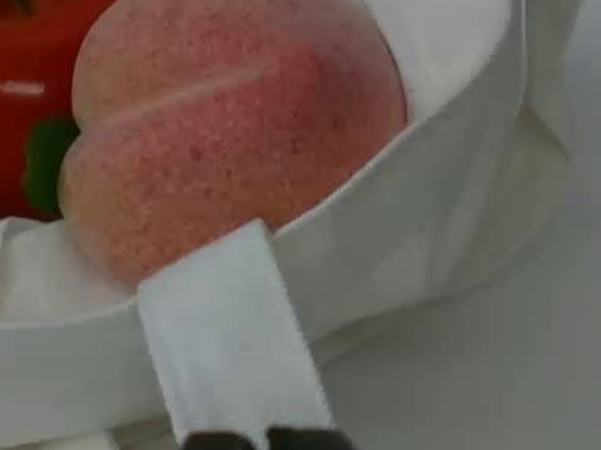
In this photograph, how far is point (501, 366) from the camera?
14.31 inches

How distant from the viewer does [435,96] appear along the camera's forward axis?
0.288 meters

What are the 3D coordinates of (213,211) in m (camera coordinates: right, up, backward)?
(-0.017, 0.003, -0.280)

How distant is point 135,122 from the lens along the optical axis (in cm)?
28.8

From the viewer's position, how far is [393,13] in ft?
1.004

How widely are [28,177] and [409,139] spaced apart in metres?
0.104

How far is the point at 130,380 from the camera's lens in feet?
0.900

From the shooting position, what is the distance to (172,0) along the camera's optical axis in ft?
0.980

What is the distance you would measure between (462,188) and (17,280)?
102 mm

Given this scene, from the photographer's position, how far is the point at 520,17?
29.0cm

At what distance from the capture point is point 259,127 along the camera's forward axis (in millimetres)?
277

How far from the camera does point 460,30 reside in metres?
0.293

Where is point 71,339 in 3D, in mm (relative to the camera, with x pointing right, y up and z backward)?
(-42, -21, -261)

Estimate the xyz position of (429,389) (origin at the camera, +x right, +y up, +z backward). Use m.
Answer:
(0.032, -0.041, -0.355)
